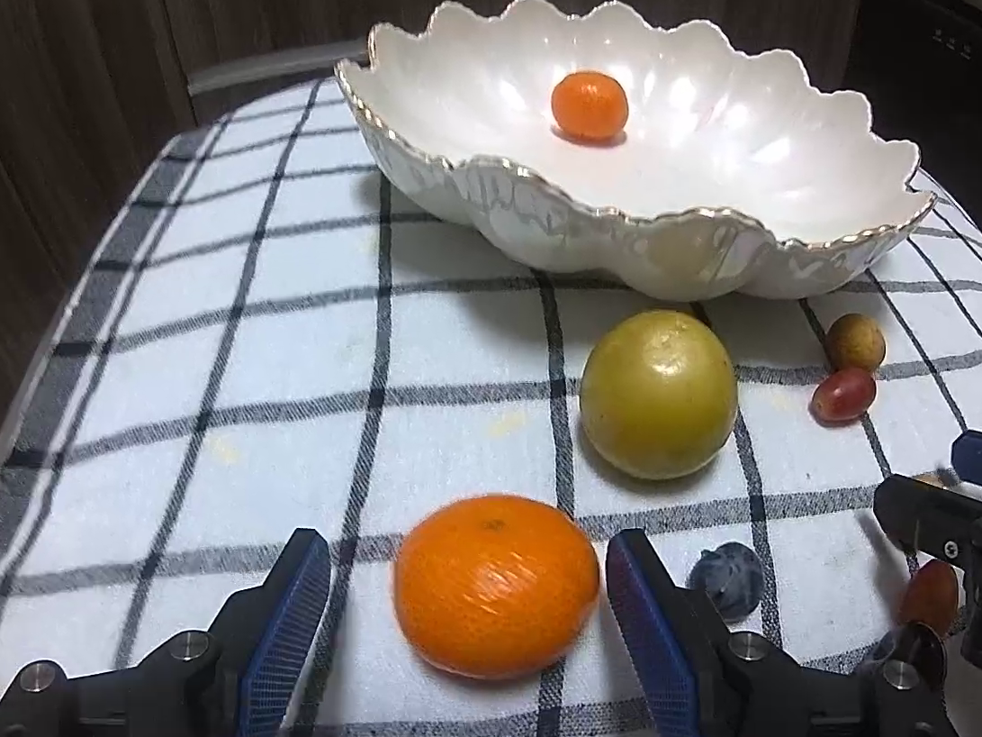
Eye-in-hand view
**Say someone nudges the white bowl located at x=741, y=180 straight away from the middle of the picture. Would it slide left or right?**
right

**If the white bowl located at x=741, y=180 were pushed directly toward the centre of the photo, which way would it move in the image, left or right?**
left

